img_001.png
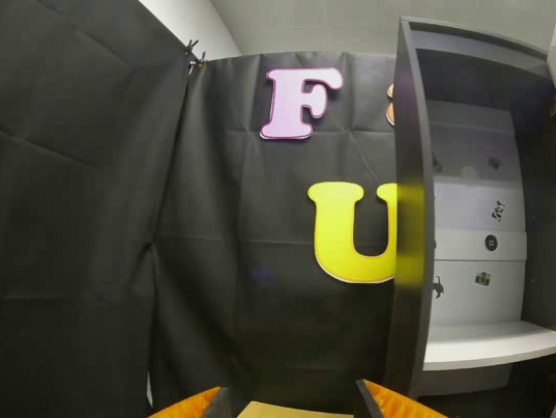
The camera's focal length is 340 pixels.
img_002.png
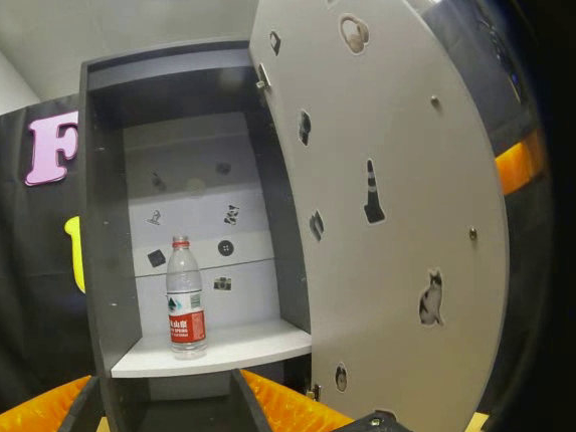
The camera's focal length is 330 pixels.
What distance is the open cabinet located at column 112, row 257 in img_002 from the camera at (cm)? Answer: 52.5 cm
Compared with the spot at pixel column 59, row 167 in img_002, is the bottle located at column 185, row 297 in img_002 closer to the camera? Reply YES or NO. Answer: YES
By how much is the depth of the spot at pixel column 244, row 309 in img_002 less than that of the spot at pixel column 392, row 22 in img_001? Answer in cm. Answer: 137.7 cm
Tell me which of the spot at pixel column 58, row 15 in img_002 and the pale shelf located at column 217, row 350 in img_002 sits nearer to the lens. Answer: the pale shelf located at column 217, row 350 in img_002
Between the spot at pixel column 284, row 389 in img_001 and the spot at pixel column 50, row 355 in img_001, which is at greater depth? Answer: the spot at pixel column 284, row 389 in img_001
